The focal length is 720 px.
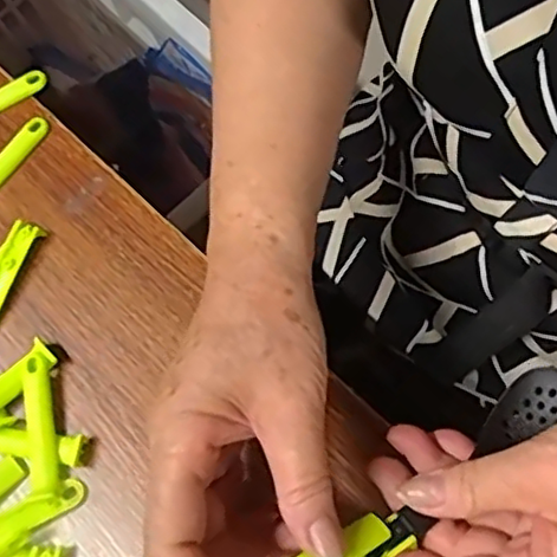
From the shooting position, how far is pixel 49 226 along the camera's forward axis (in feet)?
1.376

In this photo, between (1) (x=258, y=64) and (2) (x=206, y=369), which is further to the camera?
(1) (x=258, y=64)

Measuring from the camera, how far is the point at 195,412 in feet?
0.906

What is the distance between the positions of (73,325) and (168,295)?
0.055 meters

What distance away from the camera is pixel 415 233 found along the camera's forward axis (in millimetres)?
443

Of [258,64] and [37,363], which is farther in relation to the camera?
[37,363]

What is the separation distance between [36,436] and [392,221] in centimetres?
24.9

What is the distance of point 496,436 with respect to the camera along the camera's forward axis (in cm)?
33.1

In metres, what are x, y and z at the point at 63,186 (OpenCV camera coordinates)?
(-0.126, -0.054, 0.429)

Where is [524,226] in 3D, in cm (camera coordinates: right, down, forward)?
(11.3, -2.4, 33.0)

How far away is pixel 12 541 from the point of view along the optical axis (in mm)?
355

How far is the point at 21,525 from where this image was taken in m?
0.362

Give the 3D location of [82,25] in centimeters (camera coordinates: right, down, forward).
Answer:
(-31.0, -40.0, 115.4)

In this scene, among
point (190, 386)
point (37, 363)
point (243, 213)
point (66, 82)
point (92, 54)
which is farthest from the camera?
point (92, 54)

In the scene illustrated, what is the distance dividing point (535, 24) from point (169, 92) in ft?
2.420

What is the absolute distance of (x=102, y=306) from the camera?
402 mm

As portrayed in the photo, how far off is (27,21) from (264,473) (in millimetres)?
970

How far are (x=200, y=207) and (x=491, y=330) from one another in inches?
12.28

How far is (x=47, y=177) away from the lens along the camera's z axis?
430 mm

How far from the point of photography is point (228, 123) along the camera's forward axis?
33.0 centimetres

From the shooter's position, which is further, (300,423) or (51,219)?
(51,219)

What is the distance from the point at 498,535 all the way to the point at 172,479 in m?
0.139

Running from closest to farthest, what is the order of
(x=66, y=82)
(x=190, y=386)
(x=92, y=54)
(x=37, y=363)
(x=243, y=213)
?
(x=190, y=386)
(x=243, y=213)
(x=37, y=363)
(x=66, y=82)
(x=92, y=54)
